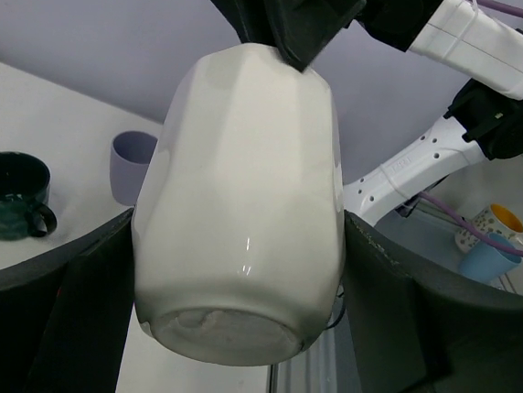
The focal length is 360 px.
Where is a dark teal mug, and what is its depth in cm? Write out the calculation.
Pixel: (7, 182)
Endpoints: (4, 152), (16, 239)
Apparent span = sqrt((16 - 4)^2 + (239 - 152)^2) = 88 px
Actual span ≈ 11.5 cm
Depth = focal length * actual span / apparent span = 360 * 11.5 / 88 = 47.0 cm
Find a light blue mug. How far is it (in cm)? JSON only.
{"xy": [485, 264], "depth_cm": 72.2}
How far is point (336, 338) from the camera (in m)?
0.549
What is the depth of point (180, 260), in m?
0.097
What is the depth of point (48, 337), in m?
0.079
